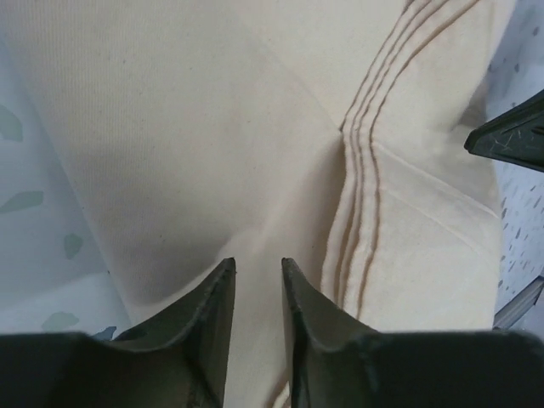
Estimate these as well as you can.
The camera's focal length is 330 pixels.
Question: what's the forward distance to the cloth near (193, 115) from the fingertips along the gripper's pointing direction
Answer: 4.0 cm.

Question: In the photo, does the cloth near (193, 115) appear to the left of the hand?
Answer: Yes.

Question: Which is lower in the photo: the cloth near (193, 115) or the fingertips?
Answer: The fingertips.

